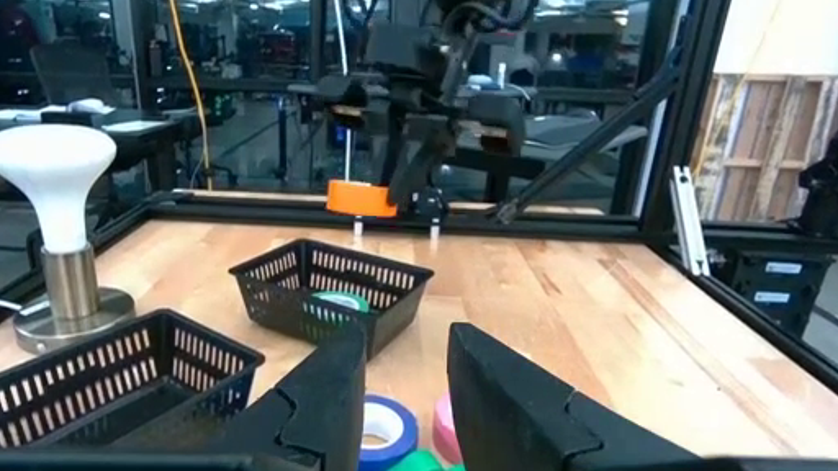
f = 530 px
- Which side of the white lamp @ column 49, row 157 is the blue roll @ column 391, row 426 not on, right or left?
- Left
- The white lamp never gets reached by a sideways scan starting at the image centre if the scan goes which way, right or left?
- Right
